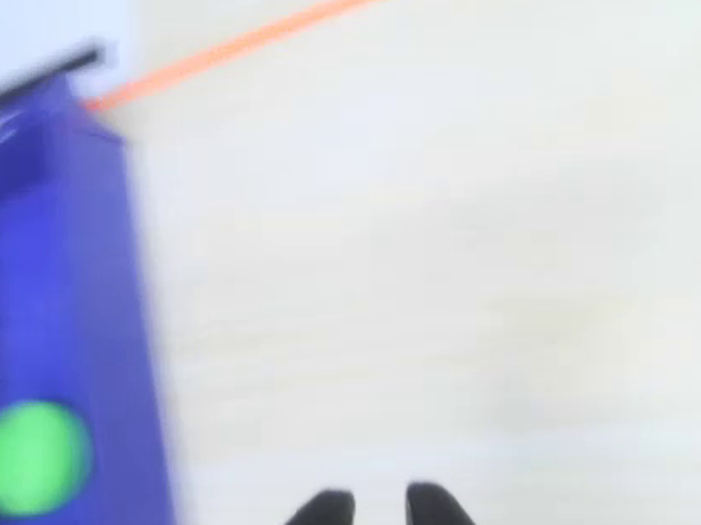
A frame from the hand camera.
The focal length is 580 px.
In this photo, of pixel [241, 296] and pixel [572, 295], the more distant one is pixel [241, 296].
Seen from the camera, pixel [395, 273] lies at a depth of 26.9 cm.
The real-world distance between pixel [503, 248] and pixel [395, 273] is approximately 4.7 cm.
